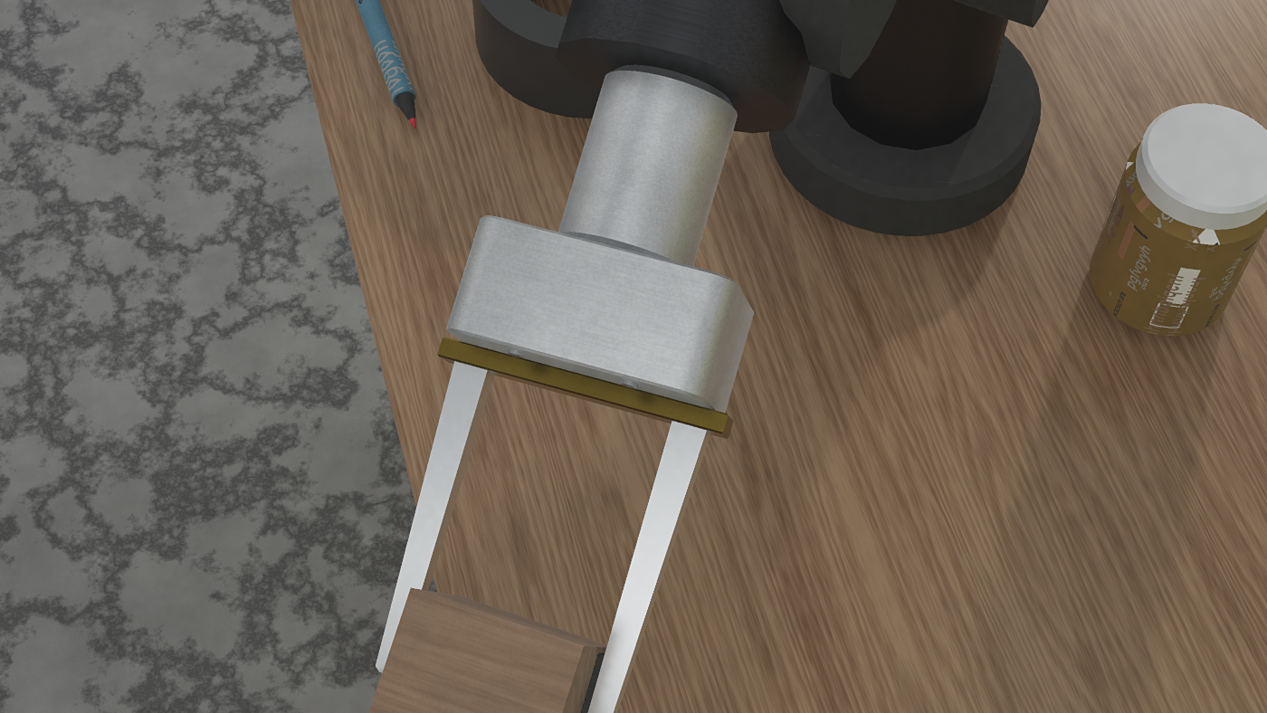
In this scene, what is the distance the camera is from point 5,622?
1.46 metres

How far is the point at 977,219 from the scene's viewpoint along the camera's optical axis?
864 millimetres

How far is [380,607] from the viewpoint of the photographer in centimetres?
146.6

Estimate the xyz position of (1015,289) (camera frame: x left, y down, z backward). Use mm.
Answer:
(-176, -31, -849)

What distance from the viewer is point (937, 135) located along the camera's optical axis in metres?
0.84

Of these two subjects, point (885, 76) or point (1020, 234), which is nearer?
point (885, 76)

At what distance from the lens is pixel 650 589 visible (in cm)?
52.1

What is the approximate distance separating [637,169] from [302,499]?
1.04m

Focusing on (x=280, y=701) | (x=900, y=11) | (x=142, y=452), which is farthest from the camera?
(x=142, y=452)

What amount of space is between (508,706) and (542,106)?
0.46 meters

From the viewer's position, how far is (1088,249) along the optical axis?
862mm

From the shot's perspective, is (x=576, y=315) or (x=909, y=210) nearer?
(x=576, y=315)

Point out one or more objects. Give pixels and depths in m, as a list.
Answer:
- jar (1183,220): 0.767 m

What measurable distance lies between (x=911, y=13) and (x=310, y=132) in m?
1.04

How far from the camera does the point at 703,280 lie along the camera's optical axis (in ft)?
1.67

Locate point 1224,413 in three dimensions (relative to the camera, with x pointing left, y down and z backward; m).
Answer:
(-0.261, 0.025, -0.815)

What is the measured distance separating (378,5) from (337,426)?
2.243 feet

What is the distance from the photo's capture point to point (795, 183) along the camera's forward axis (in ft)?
2.86
